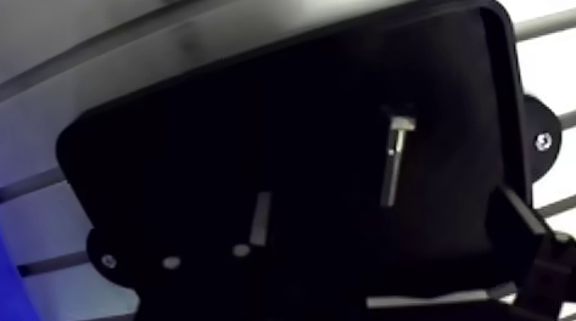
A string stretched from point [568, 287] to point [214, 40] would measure 156 mm.
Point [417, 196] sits 209 mm from the camera.
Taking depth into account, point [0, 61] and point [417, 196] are 208 mm apart.
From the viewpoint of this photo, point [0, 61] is 190 mm away.
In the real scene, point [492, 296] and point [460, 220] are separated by 53 mm, point to point.
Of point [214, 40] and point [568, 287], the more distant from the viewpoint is point [214, 40].
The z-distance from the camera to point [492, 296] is 226 mm.
